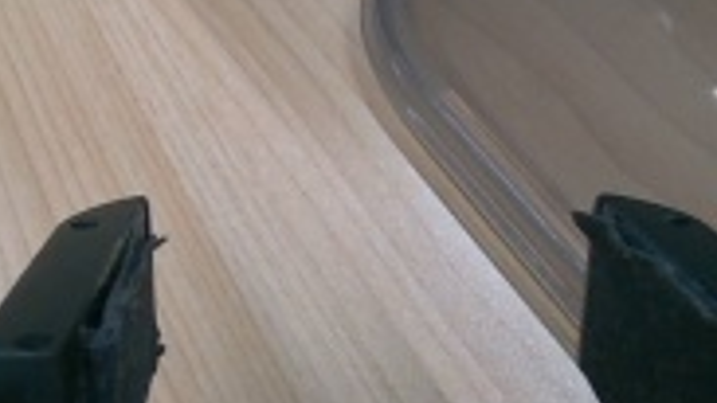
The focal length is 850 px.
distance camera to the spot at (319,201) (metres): 0.149
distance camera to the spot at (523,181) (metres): 0.151
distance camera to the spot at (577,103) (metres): 0.160
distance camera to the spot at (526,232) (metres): 0.146
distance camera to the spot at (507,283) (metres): 0.142
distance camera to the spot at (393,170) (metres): 0.152
